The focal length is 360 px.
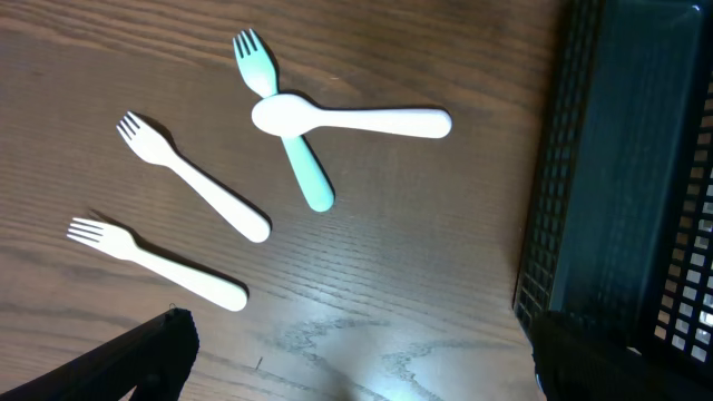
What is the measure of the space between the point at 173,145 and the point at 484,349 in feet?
1.034

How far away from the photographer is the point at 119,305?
32.1 centimetres

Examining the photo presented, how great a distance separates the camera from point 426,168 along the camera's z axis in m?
0.295

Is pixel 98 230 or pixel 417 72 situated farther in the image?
pixel 98 230

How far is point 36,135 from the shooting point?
311mm

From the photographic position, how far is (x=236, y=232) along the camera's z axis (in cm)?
30.9

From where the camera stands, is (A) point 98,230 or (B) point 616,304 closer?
(B) point 616,304

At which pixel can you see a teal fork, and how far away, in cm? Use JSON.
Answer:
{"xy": [303, 173], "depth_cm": 29.7}

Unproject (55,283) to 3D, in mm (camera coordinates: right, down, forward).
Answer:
(-276, 74, 323)

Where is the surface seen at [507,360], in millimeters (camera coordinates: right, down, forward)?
(125, 135, 306)

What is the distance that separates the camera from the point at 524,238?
11.59 inches

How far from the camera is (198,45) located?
29.6 centimetres

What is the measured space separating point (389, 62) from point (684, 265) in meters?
0.267

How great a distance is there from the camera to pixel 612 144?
278 mm

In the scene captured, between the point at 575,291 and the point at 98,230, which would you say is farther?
the point at 98,230

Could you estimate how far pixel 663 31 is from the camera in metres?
0.269

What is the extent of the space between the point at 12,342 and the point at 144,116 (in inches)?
9.69

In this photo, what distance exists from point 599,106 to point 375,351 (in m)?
0.267
